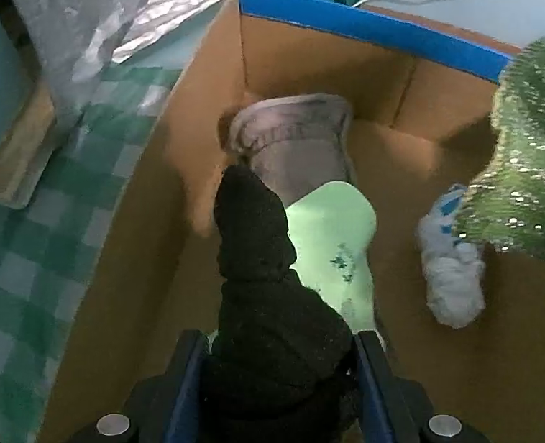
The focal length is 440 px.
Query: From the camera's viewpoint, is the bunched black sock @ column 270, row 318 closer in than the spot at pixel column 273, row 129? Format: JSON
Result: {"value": true}
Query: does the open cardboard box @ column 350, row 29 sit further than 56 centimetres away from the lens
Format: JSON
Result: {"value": false}
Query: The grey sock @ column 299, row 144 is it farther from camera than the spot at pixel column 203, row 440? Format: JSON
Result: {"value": true}
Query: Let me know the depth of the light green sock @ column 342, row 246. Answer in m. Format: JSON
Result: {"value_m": 0.221}
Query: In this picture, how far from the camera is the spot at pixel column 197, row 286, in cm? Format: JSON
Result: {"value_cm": 29.0}
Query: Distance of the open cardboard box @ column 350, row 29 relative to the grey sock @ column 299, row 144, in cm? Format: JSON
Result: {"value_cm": 8.6}
